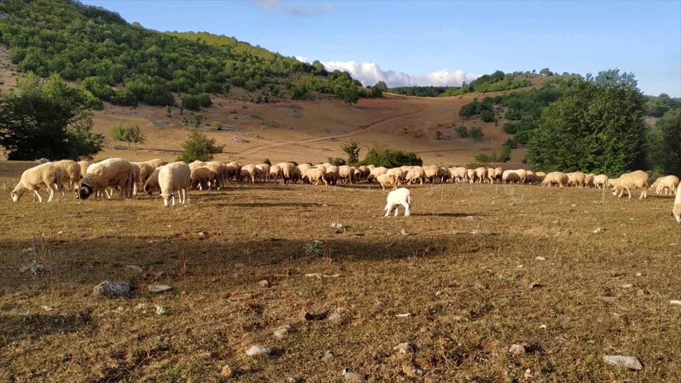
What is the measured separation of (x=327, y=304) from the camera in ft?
19.5

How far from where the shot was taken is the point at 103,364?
4262 mm

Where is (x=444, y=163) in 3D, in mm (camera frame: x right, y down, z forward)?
(12357, -3382, 56562)

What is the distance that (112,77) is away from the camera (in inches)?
3083

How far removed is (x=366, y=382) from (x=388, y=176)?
83.5ft

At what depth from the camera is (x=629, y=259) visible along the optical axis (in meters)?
8.65

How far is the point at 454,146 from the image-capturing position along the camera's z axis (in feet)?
250

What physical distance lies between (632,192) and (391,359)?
28301 millimetres

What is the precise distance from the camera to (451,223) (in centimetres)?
1318

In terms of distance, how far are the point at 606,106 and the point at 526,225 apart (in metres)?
34.6

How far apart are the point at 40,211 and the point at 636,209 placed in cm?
1961

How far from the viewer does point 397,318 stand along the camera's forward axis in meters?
5.41

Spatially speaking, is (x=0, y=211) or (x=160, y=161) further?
(x=160, y=161)

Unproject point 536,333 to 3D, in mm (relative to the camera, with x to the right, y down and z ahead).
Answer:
(2025, 1474, 4930)

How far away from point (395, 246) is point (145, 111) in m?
70.6

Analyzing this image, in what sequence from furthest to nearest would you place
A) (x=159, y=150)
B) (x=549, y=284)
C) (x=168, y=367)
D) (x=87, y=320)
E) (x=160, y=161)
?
1. (x=159, y=150)
2. (x=160, y=161)
3. (x=549, y=284)
4. (x=87, y=320)
5. (x=168, y=367)

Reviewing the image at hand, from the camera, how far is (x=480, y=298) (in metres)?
6.22

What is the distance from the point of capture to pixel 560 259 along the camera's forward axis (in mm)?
8602

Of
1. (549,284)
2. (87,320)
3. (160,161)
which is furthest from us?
(160,161)

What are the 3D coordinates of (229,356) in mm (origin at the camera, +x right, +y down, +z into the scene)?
(-1046, 1551, 4469)

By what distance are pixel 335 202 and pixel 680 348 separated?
14.8m

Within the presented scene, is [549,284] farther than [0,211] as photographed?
No

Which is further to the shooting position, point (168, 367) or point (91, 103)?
point (91, 103)
